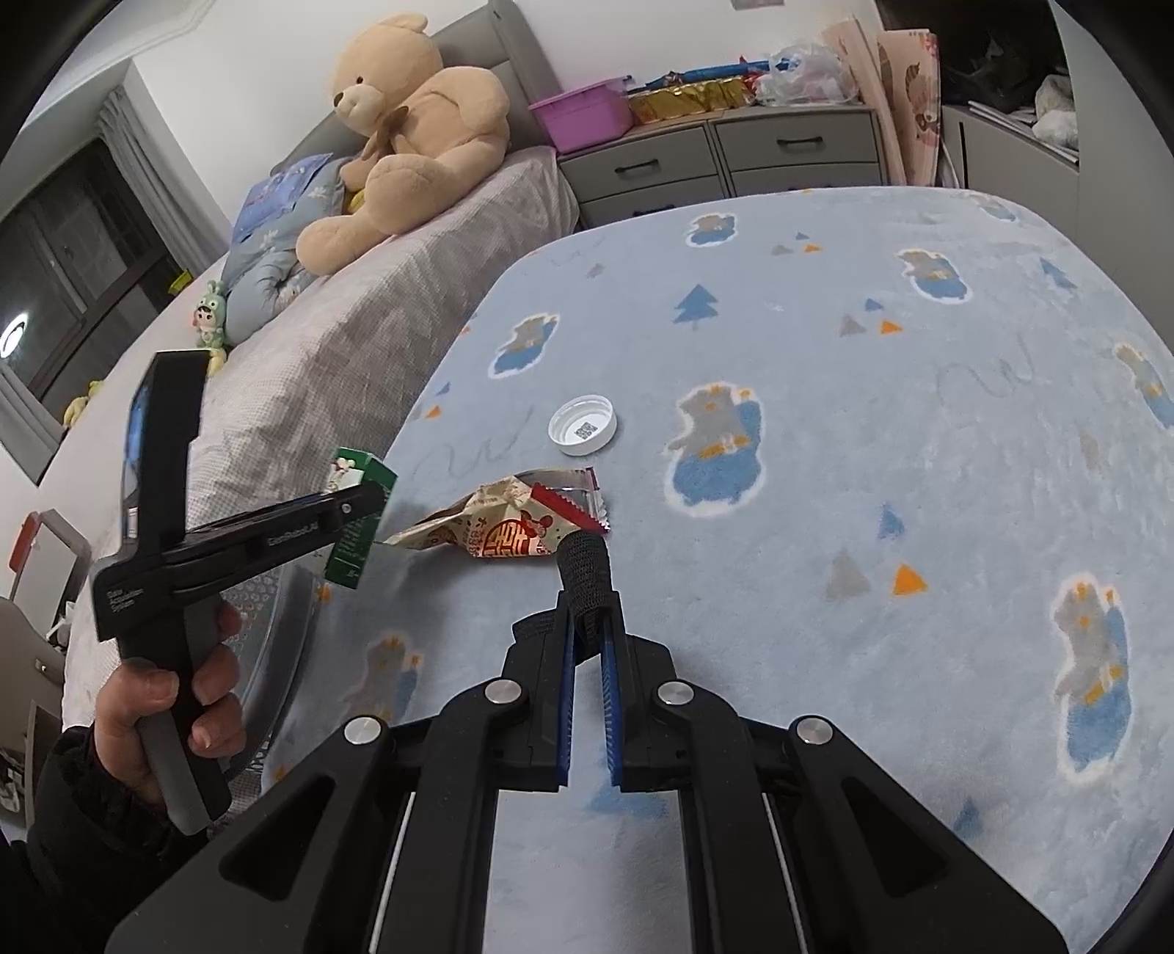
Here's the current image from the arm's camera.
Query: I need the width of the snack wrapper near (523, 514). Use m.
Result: 0.037 meters
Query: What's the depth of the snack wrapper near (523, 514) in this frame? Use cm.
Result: 21.3 centimeters
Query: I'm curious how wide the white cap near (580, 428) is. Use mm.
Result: 40 millimeters
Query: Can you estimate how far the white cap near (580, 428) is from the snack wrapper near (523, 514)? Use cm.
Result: 7.9 centimeters
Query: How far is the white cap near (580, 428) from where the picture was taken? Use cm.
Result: 26.9 centimeters
